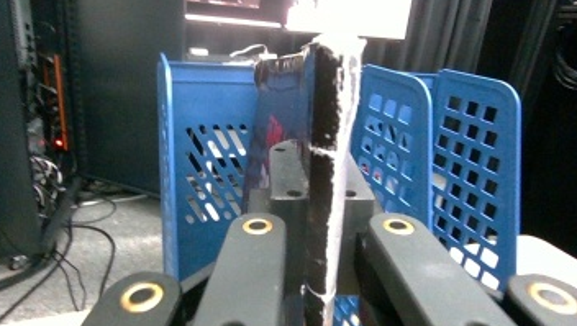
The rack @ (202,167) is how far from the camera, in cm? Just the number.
28
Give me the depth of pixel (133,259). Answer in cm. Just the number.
138
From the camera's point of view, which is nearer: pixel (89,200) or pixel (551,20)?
pixel (551,20)
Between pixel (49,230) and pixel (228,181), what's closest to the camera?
pixel (228,181)
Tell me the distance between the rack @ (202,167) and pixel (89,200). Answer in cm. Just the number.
173
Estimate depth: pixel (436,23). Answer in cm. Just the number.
227
